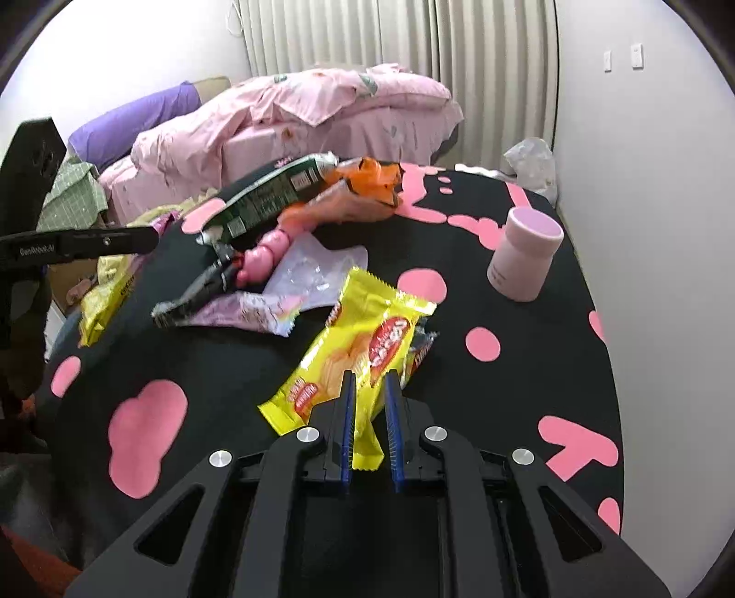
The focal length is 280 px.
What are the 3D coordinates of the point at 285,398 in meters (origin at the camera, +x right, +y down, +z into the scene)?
(-0.046, 0.049, 0.148)

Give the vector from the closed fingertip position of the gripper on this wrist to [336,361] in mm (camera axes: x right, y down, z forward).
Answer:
(-18, -8, 26)

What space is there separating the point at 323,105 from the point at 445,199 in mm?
308

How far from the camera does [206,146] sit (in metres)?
0.56

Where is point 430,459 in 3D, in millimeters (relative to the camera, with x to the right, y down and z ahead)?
(17, 42, 70)

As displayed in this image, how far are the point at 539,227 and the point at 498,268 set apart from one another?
5.1 cm

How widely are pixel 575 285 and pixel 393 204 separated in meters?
0.20

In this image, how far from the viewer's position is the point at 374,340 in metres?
0.16

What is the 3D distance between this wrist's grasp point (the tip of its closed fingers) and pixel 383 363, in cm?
1.7

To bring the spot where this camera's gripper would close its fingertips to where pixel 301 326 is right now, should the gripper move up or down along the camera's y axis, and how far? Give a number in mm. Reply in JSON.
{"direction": "up", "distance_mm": 24}

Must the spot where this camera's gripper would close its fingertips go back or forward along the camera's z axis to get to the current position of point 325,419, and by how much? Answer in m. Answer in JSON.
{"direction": "back", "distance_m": 0.041}

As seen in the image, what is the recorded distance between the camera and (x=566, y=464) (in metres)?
0.12

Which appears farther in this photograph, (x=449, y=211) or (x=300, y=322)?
(x=449, y=211)

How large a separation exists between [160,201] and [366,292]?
114.2 centimetres

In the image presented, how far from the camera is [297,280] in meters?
0.22

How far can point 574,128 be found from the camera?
3.345 ft

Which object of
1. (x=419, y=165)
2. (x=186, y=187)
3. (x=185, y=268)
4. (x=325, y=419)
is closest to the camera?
(x=325, y=419)

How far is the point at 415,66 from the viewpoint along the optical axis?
1505mm

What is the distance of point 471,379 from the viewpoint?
0.553 feet

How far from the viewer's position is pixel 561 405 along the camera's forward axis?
0.15 meters

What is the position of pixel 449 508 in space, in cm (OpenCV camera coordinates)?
(1.8, 4.3, 4.8)

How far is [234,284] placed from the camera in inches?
8.23

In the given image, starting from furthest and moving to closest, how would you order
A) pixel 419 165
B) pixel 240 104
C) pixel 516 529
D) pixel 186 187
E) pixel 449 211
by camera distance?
1. pixel 186 187
2. pixel 240 104
3. pixel 419 165
4. pixel 449 211
5. pixel 516 529

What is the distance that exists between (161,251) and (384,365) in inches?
12.16

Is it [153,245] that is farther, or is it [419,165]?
[419,165]

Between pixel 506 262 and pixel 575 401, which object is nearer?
pixel 575 401

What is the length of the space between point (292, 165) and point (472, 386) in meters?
0.24
